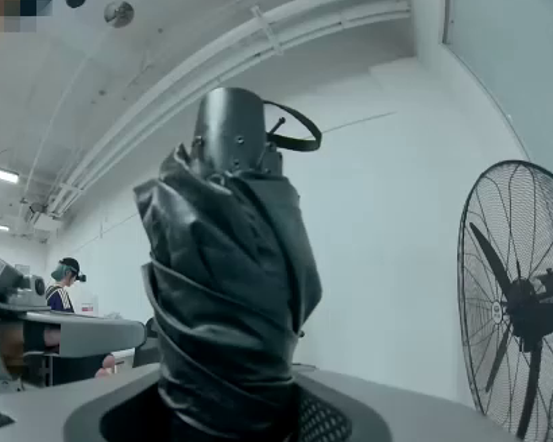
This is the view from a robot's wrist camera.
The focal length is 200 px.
depth at pixel (352,285) = 3 feet
pixel (93,279) distance from lens = 6 feet
pixel (58,244) vs the folded black umbrella at (229,283) closest = The folded black umbrella at (229,283)
3D distance between the folded black umbrella at (229,283) and pixel (93,279) = 10 feet
additional distance pixel (122,171) beyond pixel (252,181) = 7 feet
